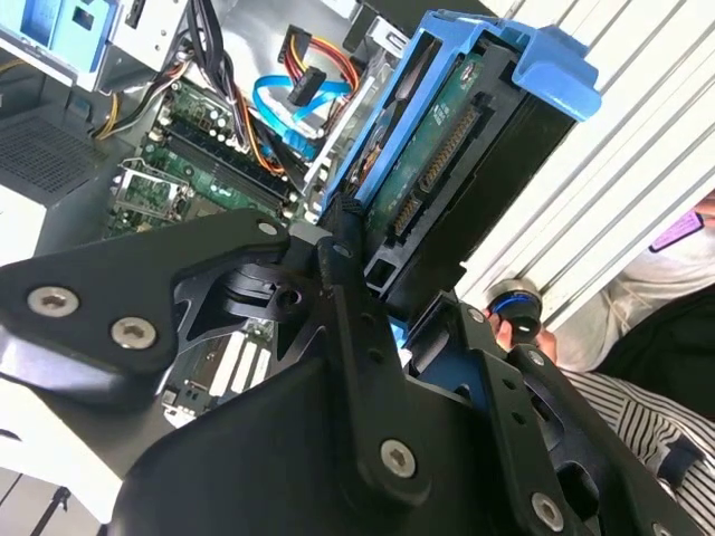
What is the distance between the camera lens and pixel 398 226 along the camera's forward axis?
0.129 m

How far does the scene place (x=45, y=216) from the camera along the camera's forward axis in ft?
1.118

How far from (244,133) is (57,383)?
36.8cm

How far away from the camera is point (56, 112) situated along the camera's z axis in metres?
0.432

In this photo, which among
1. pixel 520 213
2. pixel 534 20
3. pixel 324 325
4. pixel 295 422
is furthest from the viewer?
pixel 520 213

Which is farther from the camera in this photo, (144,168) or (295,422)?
(144,168)

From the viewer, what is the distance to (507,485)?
0.069 m

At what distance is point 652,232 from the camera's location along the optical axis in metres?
0.502

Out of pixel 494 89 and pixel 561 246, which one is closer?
pixel 494 89

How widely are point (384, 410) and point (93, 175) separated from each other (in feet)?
1.364

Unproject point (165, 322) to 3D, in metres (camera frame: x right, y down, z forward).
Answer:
(-0.030, 0.009, 0.071)

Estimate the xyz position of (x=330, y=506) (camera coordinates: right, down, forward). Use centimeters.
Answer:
(-0.3, 3.3, 6.0)

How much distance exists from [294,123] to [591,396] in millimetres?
778

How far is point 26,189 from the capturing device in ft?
1.105

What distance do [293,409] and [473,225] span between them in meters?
0.077

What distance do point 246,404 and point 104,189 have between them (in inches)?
17.56

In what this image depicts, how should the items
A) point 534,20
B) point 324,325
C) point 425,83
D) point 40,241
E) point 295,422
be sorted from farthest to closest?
point 534,20
point 40,241
point 425,83
point 324,325
point 295,422

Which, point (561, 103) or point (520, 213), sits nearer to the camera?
point (561, 103)

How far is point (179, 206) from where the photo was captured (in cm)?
48.3

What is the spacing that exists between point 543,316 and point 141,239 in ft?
1.859

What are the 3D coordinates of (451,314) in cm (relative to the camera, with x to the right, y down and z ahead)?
(2.7, 1.4, 12.6)

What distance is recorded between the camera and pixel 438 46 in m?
0.151

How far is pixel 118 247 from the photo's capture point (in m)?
0.080
